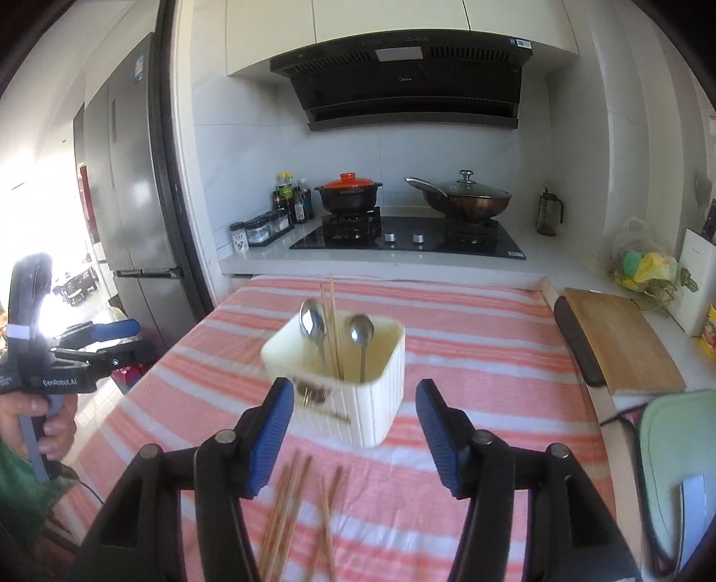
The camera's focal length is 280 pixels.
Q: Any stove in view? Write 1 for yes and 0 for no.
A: 1
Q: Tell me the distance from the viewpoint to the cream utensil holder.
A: The cream utensil holder lies at roughly 0.277 m from the camera.
